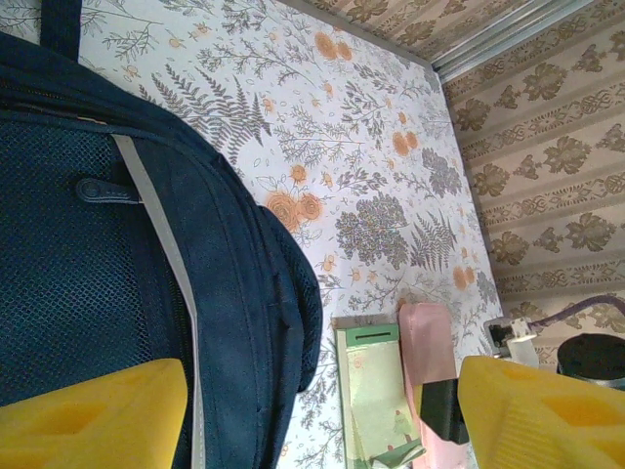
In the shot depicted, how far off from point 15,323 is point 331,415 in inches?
11.51

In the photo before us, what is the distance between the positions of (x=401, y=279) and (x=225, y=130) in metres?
0.296

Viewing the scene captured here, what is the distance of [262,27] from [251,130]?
0.460 ft

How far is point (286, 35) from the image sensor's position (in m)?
0.464

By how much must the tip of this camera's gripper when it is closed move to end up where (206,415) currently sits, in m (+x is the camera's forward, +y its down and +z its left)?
(0.113, 0.065, 0.062)

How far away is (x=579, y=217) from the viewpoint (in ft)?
2.175

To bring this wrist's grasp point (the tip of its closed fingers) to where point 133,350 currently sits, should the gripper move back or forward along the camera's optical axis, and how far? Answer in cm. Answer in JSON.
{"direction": "forward", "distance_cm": 10.0}

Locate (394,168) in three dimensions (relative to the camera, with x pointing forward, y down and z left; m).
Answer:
(0.561, -0.098, -0.115)

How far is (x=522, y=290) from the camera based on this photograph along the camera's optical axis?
2.416 feet

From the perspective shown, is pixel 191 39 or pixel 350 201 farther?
pixel 350 201

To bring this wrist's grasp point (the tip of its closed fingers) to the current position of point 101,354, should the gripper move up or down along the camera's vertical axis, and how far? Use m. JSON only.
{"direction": "down", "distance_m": 0.024}

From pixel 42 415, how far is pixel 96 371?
5.24 inches

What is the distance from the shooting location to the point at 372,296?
46.1 centimetres

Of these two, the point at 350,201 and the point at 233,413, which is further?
the point at 350,201

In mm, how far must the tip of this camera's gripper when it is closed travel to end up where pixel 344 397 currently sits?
320

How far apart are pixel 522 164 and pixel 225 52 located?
1.943ft

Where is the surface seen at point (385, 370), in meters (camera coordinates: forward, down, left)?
(0.420, 0.150, -0.077)

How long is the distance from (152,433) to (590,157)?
0.779 meters

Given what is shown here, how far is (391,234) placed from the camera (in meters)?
0.517

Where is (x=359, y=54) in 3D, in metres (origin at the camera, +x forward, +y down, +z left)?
(0.570, -0.272, -0.066)

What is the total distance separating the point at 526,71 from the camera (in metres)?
0.702

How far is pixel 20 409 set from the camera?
6.7 centimetres

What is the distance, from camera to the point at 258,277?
257 millimetres

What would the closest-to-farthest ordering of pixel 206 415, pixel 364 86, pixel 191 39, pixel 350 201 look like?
pixel 206 415, pixel 191 39, pixel 350 201, pixel 364 86

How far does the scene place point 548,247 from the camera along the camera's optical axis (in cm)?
70.1

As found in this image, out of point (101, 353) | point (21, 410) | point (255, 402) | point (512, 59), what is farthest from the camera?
point (512, 59)

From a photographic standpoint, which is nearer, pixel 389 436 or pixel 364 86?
pixel 389 436
